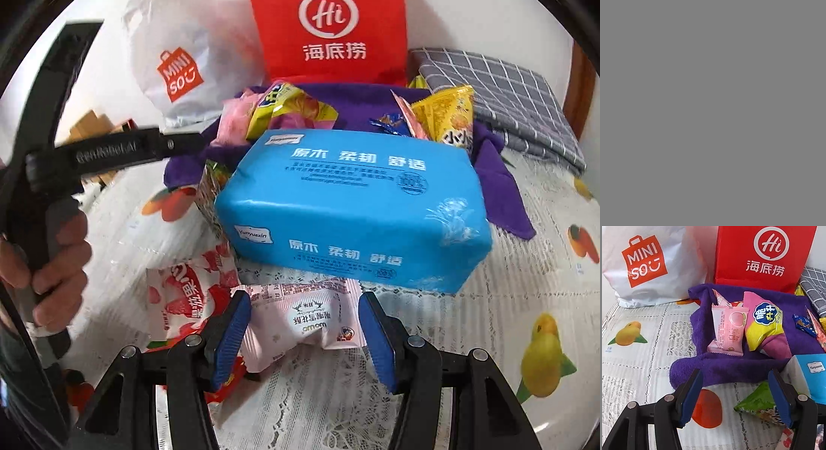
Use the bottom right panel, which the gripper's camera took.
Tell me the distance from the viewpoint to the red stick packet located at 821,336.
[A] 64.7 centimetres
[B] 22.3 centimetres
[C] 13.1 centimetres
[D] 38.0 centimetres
B
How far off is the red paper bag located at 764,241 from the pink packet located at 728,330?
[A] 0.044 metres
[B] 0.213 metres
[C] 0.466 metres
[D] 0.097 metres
B
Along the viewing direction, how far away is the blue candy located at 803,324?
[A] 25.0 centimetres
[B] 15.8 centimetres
A
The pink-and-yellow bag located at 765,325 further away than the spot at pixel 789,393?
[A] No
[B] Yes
B
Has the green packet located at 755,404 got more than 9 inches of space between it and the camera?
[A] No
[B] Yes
A
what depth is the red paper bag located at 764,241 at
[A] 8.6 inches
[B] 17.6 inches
A
